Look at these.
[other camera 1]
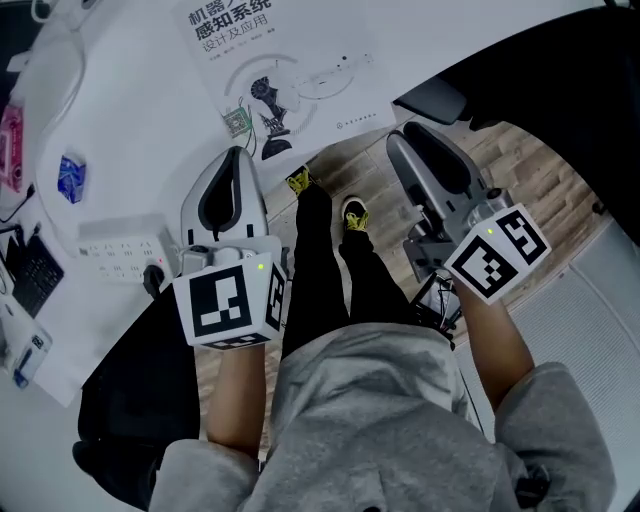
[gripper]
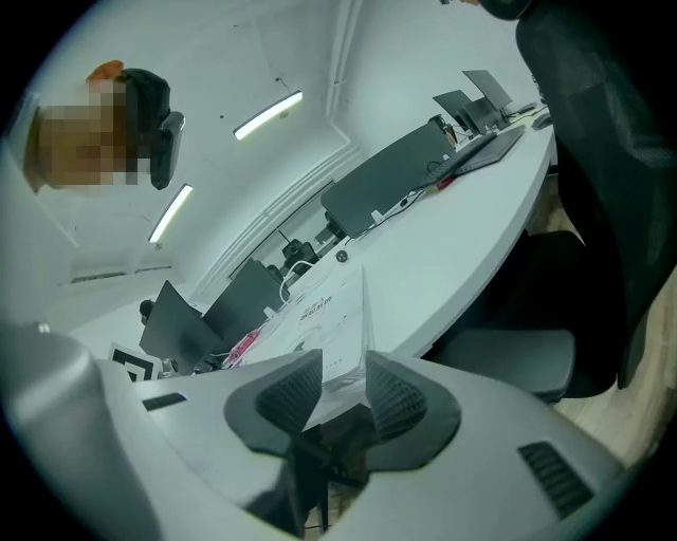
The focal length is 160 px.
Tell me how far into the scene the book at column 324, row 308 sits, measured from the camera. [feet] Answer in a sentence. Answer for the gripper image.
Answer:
The camera is separated from the book at column 324, row 308 by 1.0 ft.
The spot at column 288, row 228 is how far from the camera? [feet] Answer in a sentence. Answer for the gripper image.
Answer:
Looking through the camera, the spot at column 288, row 228 is about 12.2 ft away.
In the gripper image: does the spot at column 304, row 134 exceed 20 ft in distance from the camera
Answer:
No
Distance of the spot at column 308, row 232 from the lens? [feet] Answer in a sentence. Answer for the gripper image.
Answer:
The camera is separated from the spot at column 308, row 232 by 12.5 ft.
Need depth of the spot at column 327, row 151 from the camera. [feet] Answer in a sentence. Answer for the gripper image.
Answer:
The depth of the spot at column 327, row 151 is 9.8 ft.
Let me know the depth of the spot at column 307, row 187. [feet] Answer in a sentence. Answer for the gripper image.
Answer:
The spot at column 307, row 187 appears at a camera distance of 10.6 ft.
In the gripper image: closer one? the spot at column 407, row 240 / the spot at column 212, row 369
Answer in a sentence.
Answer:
Of the spot at column 407, row 240 and the spot at column 212, row 369, the one in front from the camera's view is the spot at column 407, row 240.
